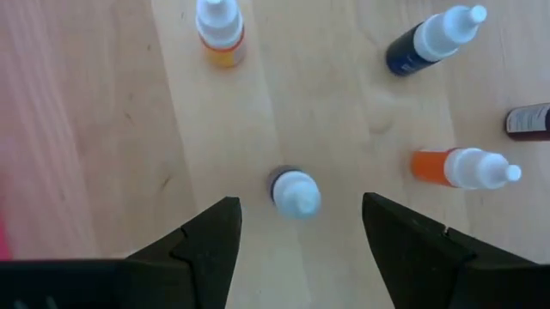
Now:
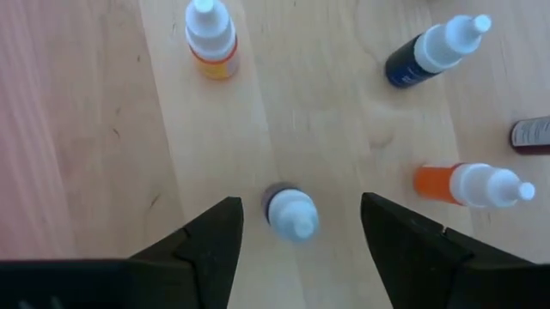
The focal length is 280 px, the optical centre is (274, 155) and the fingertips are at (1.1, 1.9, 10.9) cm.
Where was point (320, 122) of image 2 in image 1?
[322, 108]
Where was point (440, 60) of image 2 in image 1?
[438, 49]
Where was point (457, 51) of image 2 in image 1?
[454, 41]
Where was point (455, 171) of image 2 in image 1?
[449, 155]
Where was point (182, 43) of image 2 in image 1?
[191, 32]
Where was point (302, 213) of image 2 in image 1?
[305, 193]
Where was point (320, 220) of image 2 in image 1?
[322, 198]
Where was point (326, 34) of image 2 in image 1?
[330, 22]
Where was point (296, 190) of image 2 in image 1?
[299, 172]
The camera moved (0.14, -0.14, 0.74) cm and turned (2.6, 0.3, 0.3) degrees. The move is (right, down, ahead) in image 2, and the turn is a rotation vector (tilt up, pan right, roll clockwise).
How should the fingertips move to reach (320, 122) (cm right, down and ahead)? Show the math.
Same point in image 1: (322, 108)
Lens distortion: small
Corrected for the turn = (322, 108) rotated by (-2.6, -0.3, -0.3) degrees = (320, 121)
Parallax in y = 121 - 122 = -1 px, too small to triangulate
Depth by eye: about 14.0 cm
Right of the camera = (x - centre x) * depth / focal length = (320 - 274) * 14.0 / 280 = 2.3 cm
Down from the camera = (y - centre y) * depth / focal length = (122 - 155) * 14.0 / 280 = -1.6 cm
From the fingertips = (right, down, depth) - fingertips = (2.3, -1.6, 14.0) - (1.1, 1.9, 10.9) = (1.2, -3.5, 3.1) cm
Would closing now pinch that exact spot? no
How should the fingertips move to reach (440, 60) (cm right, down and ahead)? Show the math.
Same point in image 1: (438, 49)
Lens distortion: small
Corrected for the turn = (438, 49) rotated by (-2.6, -0.3, -0.3) degrees = (433, 63)
Parallax in x = 433 - 440 = -7 px, too small to triangulate
Depth by eye: about 11.0 cm
Right of the camera = (x - centre x) * depth / focal length = (440 - 274) * 11.0 / 280 = 6.5 cm
Down from the camera = (y - centre y) * depth / focal length = (60 - 155) * 11.0 / 280 = -3.7 cm
From the fingertips = (right, down, depth) - fingertips = (6.5, -3.7, 11.0) - (1.1, 1.9, 10.9) = (5.4, -5.6, 0.1) cm
Would closing now pinch that exact spot? no
